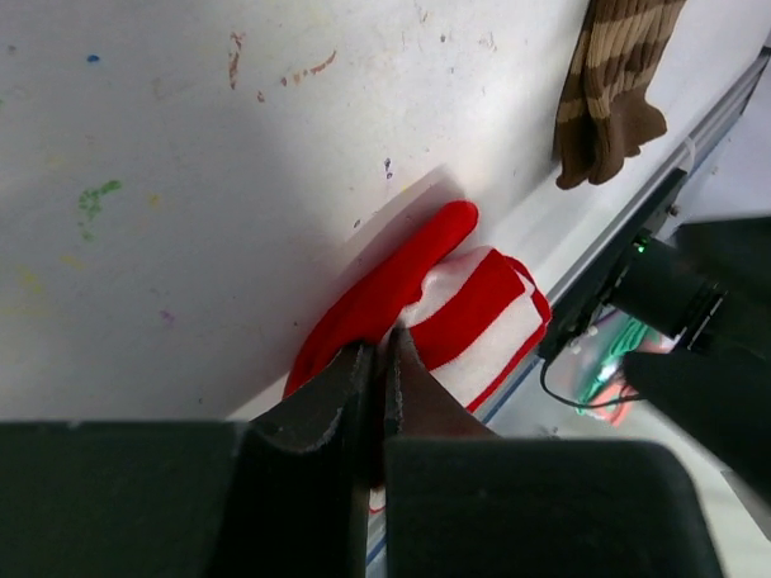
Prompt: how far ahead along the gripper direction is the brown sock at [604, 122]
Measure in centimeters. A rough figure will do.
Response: 8

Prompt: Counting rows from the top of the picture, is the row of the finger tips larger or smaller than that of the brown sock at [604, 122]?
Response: larger

